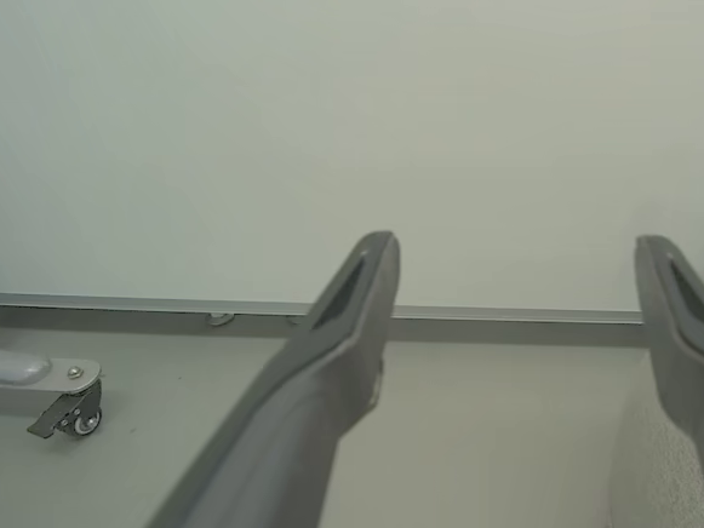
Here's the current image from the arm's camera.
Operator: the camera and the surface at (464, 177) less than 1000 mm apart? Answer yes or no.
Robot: Yes
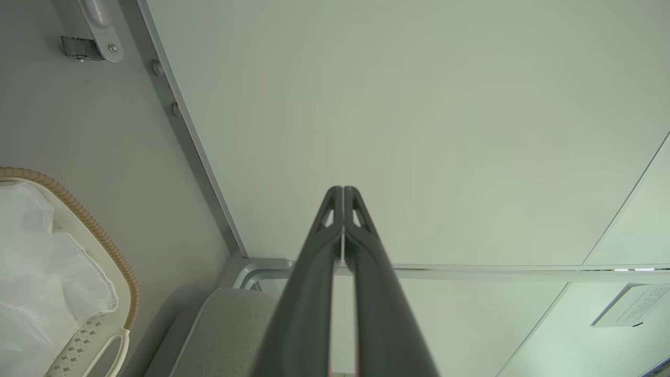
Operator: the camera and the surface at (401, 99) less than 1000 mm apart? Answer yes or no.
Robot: Yes
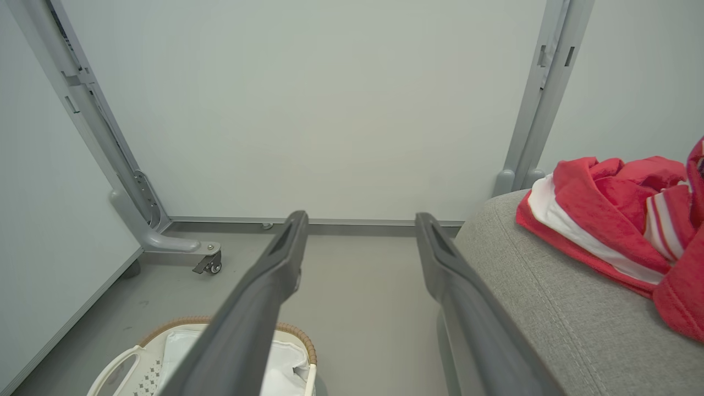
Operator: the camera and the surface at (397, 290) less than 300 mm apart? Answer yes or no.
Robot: No
